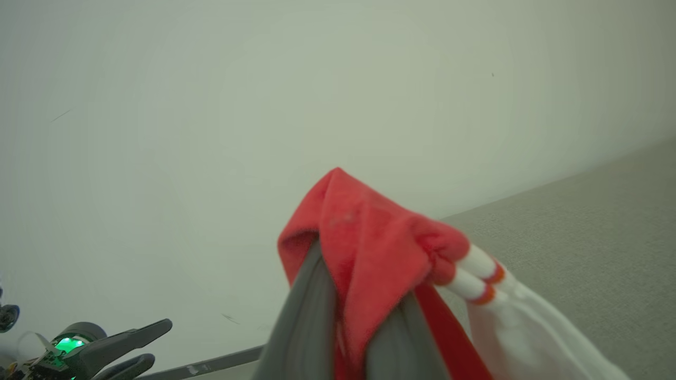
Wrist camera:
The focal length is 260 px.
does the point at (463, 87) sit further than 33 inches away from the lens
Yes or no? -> No.
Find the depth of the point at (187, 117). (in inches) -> 22 inches.
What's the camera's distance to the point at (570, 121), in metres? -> 0.54 metres.
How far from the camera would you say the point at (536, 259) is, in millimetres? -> 306 millimetres.
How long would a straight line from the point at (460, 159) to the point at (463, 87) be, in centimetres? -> 15 centimetres.
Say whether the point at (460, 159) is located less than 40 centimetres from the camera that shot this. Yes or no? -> No.
